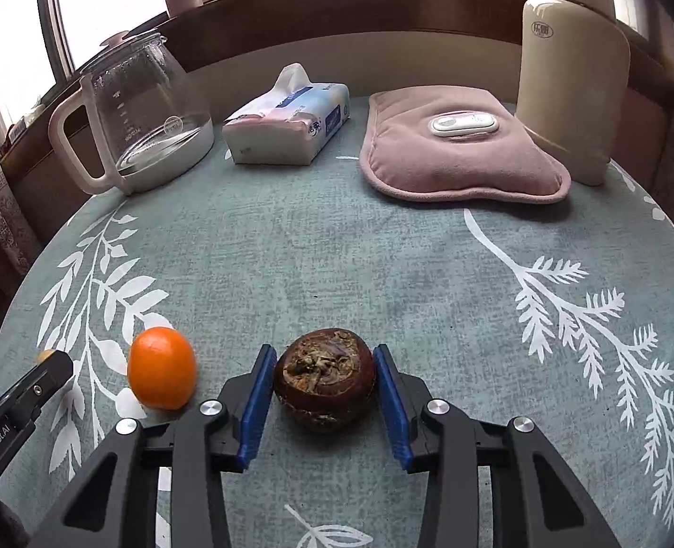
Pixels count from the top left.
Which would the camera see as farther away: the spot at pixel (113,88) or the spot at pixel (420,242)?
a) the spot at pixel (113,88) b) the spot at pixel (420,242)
a

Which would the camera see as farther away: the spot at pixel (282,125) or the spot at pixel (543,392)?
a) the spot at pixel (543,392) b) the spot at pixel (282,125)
b

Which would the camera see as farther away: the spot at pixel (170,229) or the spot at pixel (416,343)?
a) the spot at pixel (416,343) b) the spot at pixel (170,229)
b

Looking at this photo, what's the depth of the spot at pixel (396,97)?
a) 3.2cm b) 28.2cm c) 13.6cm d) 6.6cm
b

